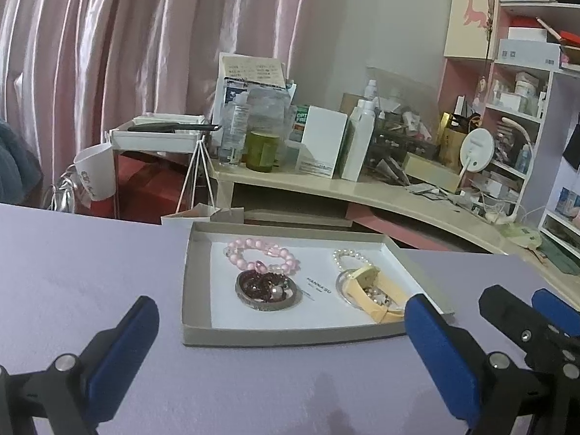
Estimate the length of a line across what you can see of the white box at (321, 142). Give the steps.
Actual size: about 10.9 cm
Opposite edges: (302, 138), (340, 147)
Size in the image = sqrt((340 - 302)^2 + (147 - 138)^2) = 39 px
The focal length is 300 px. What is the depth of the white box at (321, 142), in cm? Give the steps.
Distance = focal length * actual size / size in the image = 300 * 10.9 / 39 = 83.8 cm
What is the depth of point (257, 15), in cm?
88.2
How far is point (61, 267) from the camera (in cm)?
27.4
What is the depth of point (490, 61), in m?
0.835
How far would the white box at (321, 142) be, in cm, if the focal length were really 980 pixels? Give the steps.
Distance = focal length * actual size / size in the image = 980 * 10.9 / 39 = 273.9 cm
